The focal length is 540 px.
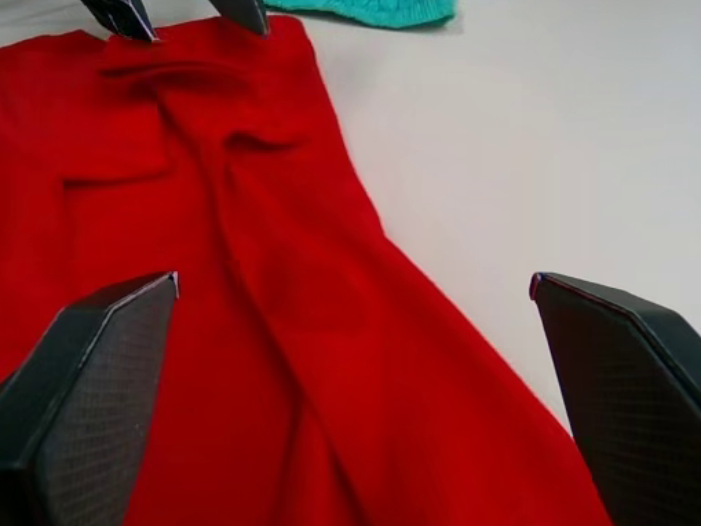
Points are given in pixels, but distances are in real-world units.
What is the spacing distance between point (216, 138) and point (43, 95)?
0.095 m

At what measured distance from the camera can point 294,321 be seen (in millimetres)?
186

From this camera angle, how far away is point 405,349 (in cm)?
18.6

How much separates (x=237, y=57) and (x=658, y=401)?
0.953 ft

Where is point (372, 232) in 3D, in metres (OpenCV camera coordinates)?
(0.009, -0.013, 0.225)

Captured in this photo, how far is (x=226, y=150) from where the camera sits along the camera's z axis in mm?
255

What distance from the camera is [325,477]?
15.1cm

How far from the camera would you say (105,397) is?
68 mm

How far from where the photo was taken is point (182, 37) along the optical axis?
29.9 centimetres

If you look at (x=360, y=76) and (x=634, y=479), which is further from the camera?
(x=360, y=76)

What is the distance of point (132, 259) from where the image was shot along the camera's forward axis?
20.6 centimetres

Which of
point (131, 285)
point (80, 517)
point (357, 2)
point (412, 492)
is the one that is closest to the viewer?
point (80, 517)

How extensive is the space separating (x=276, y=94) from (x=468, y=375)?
0.624 ft

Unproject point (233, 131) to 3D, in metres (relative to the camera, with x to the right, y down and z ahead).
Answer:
(-0.058, -0.065, 0.264)

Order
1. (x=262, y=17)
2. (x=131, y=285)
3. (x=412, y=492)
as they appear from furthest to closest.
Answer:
(x=262, y=17), (x=412, y=492), (x=131, y=285)

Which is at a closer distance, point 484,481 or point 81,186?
point 484,481

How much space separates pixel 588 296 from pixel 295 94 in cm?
24.3

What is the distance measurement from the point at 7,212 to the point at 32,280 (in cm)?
4.1

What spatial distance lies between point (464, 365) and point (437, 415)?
0.068 ft

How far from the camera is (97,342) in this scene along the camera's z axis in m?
0.067

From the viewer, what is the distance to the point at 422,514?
14.6 centimetres

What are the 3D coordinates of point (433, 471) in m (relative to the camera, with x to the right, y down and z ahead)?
(0.023, 0.057, 0.153)

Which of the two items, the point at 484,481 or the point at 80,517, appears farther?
the point at 484,481
